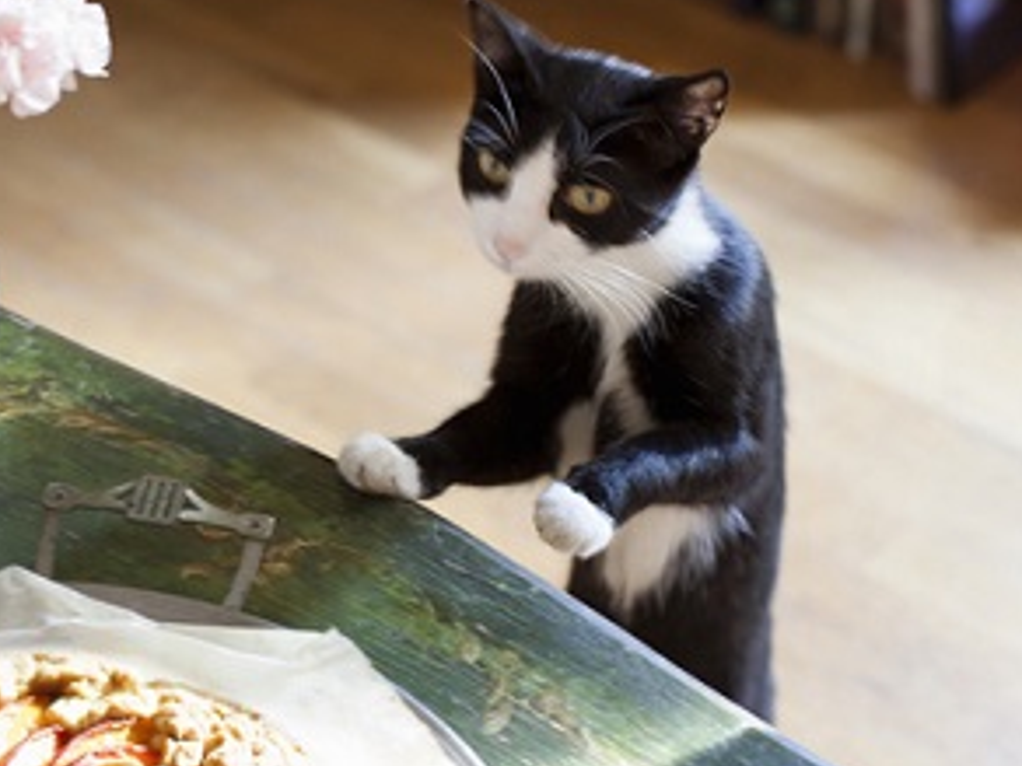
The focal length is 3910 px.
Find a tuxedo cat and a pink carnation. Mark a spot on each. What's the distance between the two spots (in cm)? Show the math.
Tuxedo cat: pixel (621, 351), depth: about 159.0 cm
Pink carnation: pixel (33, 47), depth: about 144.3 cm
Difference across the image: about 26.0 cm
Depth difference = 159.0 - 144.3 = 14.7 cm
Total distance = sqrt(difference across the image^2 + depth difference^2) = sqrt(26.0^2 + 14.7^2) = 29.9 cm
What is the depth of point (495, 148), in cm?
156.3
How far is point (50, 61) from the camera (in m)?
1.445
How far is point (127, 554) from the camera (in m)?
1.543
